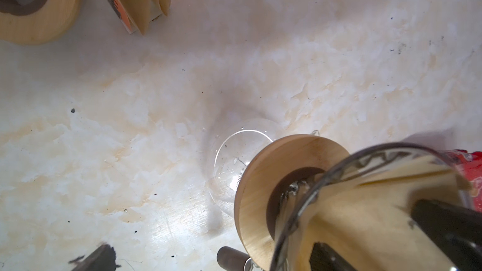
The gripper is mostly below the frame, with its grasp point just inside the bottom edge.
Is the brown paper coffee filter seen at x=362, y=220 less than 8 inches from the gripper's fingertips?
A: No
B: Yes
B
